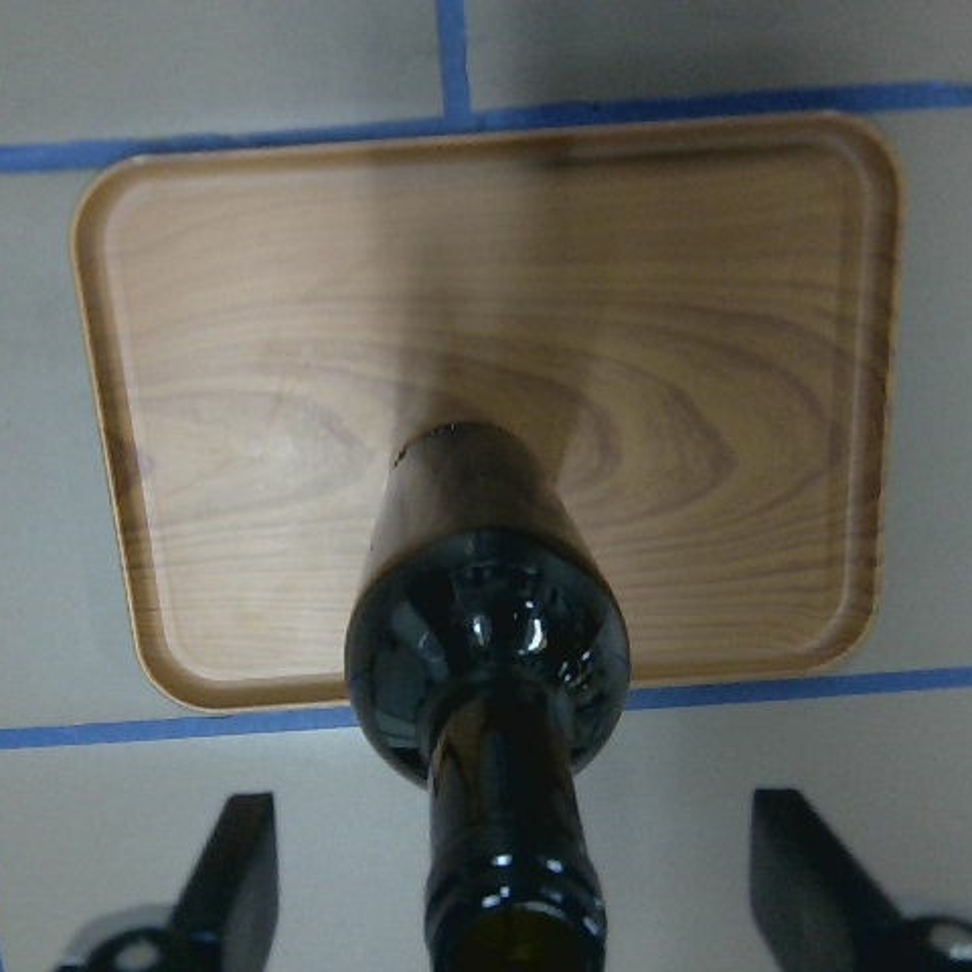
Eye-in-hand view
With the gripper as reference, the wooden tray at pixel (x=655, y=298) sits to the right.
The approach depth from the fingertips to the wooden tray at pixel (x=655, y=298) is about 8 in.
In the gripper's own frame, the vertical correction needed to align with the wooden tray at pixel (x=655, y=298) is 4 in up.
